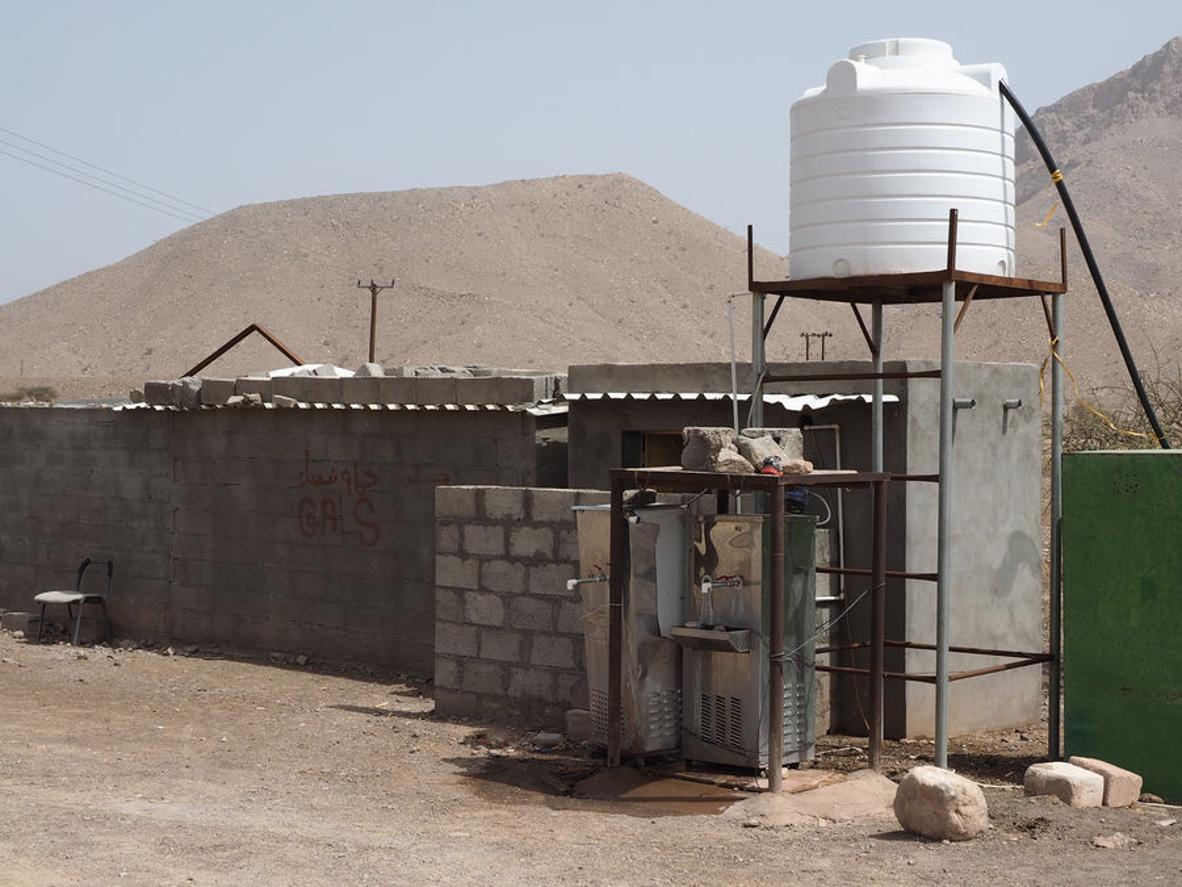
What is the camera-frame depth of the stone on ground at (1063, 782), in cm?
718.0
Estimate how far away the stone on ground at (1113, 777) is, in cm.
727.3
